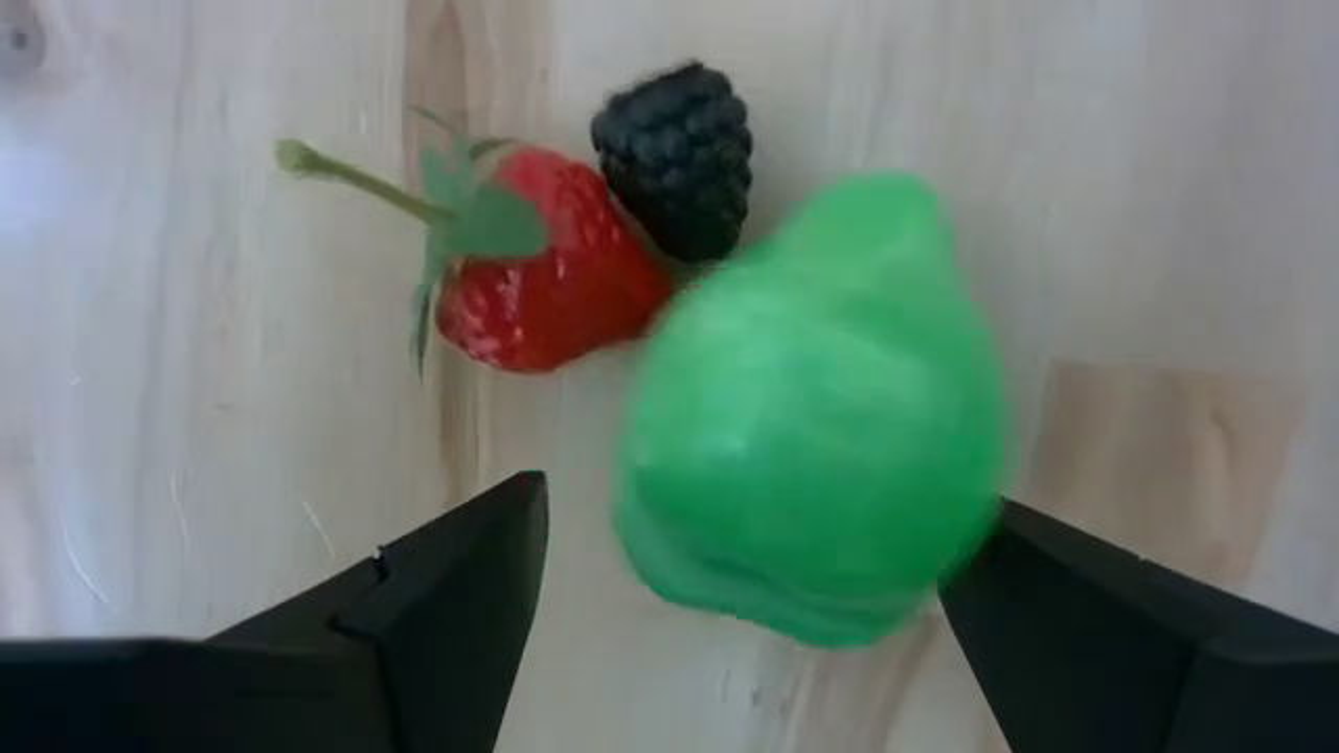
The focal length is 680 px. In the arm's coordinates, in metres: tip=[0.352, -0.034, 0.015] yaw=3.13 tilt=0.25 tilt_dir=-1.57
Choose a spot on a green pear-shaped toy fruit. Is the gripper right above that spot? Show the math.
Green pear-shaped toy fruit: at (810, 452)
Where the gripper would land: (738, 501)
Gap right in the image: about 0.005 m
Gap up in the image: about 0.015 m
Image right, in the arm's axes = (cos(yaw), sin(yaw)) = (cos(3.13), sin(3.13)) = (-1.000, 0.012)
Image up, in the arm's axes = (-sin(yaw), cos(yaw)) = (-0.012, -1.000)
Move = gap right * image right + gap up * image up = 0.005 * (-1.000, 0.012) + 0.015 * (-0.012, -1.000) = (-0.005, -0.015) m
Goal = tip + move = (0.352, -0.034) + (-0.005, -0.015) = (0.347, -0.049) m
Length of the move = sqrt((-0.005)^2 + (-0.015)^2) = 0.016 m
Lined up (within 0.02 m)? 0.016 < 0.02, so yes
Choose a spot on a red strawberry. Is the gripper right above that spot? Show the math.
Red strawberry: at (536, 310)
Where the gripper would land: (738, 501)
Gap right in the image: about -0.028 m
Gap up in the image: about 0.031 m
Image right, in the arm's axes = (cos(yaw), sin(yaw)) = (cos(3.13), sin(3.13)) = (-1.000, 0.012)
Image up, in the arm's axes = (-sin(yaw), cos(yaw)) = (-0.012, -1.000)
Move = gap right * image right + gap up * image up = -0.028 * (-1.000, 0.012) + 0.031 * (-0.012, -1.000) = (0.028, -0.031) m
Goal = tip + move = (0.352, -0.034) + (0.028, -0.031) = (0.380, -0.065) m
Length of the move = sqrt(0.028^2 + (-0.031)^2) = 0.042 m
Lined up (within 0.02 m)? 0.042 >= 0.02, so no
